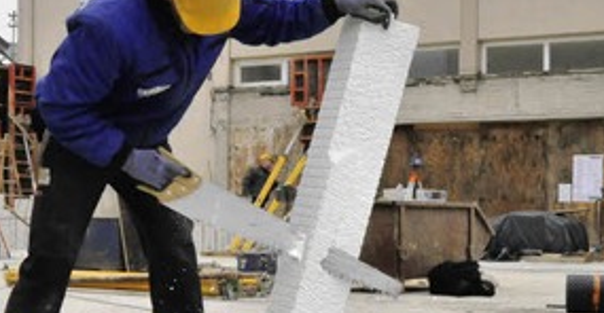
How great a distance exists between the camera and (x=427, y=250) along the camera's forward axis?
10142 millimetres

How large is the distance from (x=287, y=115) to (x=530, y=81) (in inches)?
180

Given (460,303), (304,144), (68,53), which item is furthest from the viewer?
(304,144)

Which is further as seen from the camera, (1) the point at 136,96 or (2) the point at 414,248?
(2) the point at 414,248

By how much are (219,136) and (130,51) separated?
16.0 metres

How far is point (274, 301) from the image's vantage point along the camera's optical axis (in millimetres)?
3219

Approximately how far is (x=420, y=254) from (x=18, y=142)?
23.9ft

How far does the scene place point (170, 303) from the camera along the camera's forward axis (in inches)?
142

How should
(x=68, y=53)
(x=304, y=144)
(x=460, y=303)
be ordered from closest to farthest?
(x=68, y=53), (x=460, y=303), (x=304, y=144)

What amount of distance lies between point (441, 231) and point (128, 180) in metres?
7.24

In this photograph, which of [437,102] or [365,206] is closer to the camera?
[365,206]

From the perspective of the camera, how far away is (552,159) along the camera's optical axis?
1644 cm

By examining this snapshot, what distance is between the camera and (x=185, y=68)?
3.36m

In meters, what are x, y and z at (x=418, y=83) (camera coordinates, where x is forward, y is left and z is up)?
(17.37, -2.07, 1.30)

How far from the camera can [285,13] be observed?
354 centimetres

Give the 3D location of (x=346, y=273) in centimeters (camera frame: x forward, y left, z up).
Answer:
(322, -15, -39)

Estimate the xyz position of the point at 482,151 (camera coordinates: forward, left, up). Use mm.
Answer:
(16951, -3128, 92)

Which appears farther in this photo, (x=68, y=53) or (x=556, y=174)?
(x=556, y=174)

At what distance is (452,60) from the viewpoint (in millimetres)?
17424

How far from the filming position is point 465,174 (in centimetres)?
1706

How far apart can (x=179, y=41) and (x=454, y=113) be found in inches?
552

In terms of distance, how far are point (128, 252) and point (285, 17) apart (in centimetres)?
765

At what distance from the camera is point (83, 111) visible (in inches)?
123
